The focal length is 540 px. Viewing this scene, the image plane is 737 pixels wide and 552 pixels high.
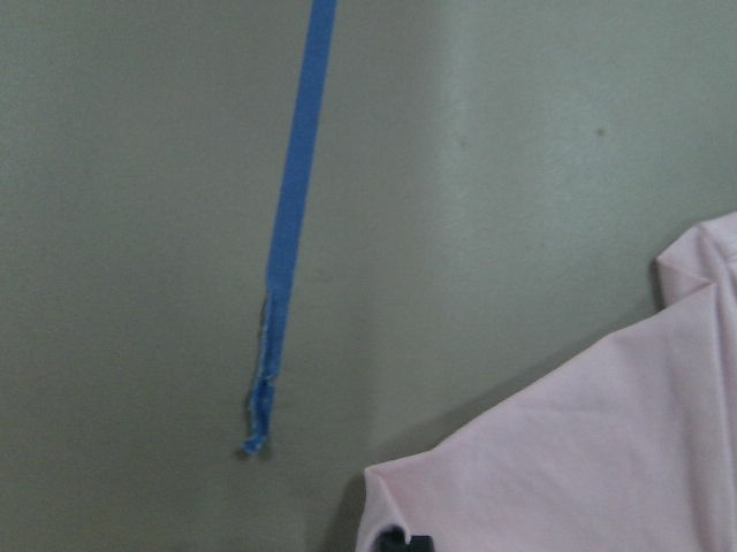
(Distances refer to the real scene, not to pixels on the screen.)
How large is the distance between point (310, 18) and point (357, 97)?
0.130ft

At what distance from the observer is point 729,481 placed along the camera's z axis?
0.196 m

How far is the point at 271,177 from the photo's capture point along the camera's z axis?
7.91 inches

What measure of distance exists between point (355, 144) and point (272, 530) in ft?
0.463

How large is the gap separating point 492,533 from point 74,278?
0.167 m

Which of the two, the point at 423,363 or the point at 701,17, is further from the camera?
the point at 701,17

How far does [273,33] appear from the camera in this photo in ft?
0.708

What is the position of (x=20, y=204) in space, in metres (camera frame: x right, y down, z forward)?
(-0.122, -0.026, 0.187)

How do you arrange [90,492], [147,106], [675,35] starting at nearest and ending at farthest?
[90,492], [147,106], [675,35]

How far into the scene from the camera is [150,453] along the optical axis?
0.568ft

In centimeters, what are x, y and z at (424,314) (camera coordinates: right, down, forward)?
(2.0, 1.3, 19.6)

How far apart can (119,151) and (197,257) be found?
50 mm

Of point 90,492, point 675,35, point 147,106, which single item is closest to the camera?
point 90,492

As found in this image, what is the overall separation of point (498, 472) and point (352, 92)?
153mm

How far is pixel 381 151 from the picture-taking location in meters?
0.209

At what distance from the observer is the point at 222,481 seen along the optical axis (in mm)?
174

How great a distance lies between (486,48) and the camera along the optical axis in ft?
0.745

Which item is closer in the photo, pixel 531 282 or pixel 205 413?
pixel 205 413

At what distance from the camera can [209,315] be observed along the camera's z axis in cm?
18.6

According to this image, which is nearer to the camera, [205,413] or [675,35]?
[205,413]

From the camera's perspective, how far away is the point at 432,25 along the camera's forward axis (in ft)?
0.743

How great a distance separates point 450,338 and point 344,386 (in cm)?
4.2

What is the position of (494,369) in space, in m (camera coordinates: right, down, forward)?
(0.046, 0.033, 0.195)
